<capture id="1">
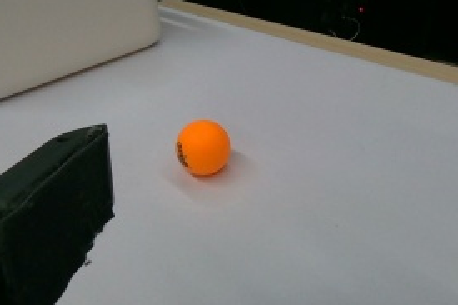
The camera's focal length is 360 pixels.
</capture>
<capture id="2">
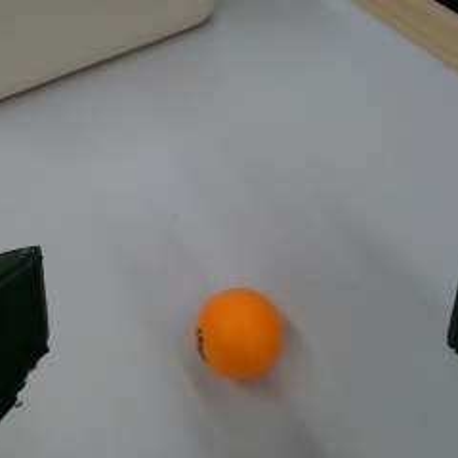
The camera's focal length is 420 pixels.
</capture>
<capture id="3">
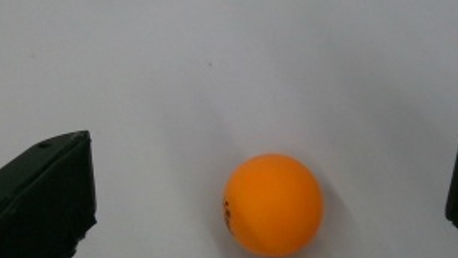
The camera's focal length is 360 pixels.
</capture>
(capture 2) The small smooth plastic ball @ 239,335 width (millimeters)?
approx. 38 mm

